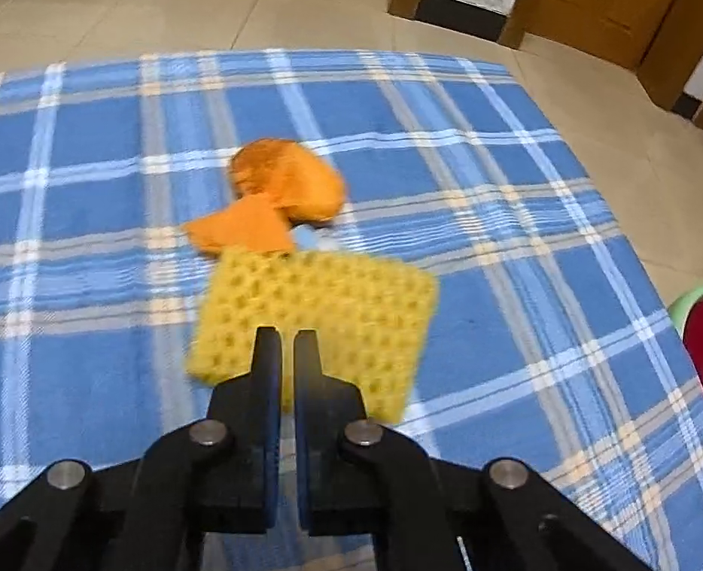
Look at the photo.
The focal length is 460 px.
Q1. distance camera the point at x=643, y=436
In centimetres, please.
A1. 19 cm

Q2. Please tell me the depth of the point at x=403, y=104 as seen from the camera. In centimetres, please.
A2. 28 cm

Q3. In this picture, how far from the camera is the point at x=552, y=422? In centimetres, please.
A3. 19 cm

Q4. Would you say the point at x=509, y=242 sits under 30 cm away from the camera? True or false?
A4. true

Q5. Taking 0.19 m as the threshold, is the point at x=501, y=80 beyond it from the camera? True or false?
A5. true

